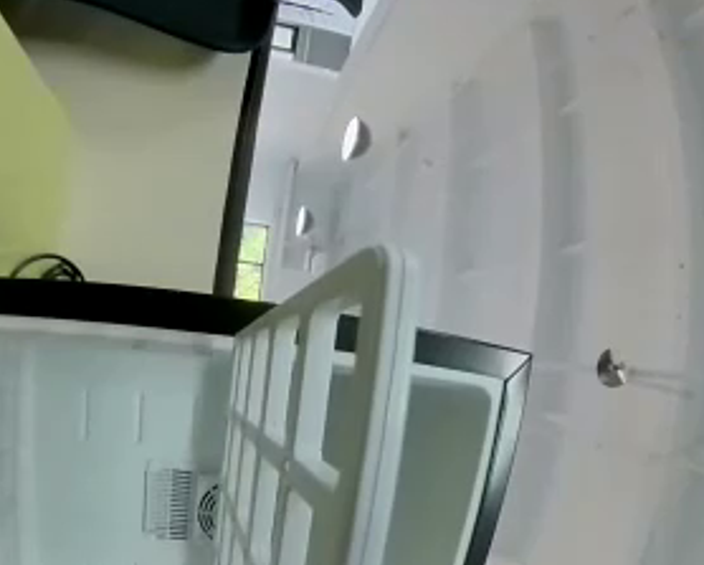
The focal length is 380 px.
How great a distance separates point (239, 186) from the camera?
62.5cm

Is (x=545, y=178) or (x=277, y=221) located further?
(x=277, y=221)

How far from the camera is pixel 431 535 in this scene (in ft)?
0.812

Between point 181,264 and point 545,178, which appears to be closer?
point 181,264

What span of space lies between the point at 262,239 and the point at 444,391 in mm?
3895

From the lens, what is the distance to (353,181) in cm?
416.9

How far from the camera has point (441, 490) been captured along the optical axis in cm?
25.5

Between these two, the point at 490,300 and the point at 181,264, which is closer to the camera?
the point at 181,264

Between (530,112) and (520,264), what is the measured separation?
1357 mm

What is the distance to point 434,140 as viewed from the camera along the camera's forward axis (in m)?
3.813

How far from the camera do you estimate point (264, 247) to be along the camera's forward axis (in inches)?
158.05

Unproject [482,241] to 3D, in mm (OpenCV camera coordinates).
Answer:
(1075, -361, 3311)

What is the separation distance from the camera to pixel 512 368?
26.1 cm

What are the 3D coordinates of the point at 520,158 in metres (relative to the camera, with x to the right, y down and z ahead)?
(1.396, -1.077, 3.306)

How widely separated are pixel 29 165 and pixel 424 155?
376.0 cm

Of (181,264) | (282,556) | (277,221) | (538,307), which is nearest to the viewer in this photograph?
(282,556)

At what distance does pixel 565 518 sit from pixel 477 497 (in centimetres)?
279.8

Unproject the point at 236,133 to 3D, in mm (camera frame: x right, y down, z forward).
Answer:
(-180, -255, 637)

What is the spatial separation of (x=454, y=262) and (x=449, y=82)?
185.6cm

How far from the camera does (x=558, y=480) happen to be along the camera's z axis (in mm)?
2404

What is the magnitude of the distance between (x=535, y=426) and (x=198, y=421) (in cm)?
287.0

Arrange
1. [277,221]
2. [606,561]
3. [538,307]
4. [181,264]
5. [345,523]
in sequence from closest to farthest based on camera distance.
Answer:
1. [345,523]
2. [181,264]
3. [606,561]
4. [538,307]
5. [277,221]

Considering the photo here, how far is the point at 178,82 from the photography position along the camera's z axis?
1.959 feet
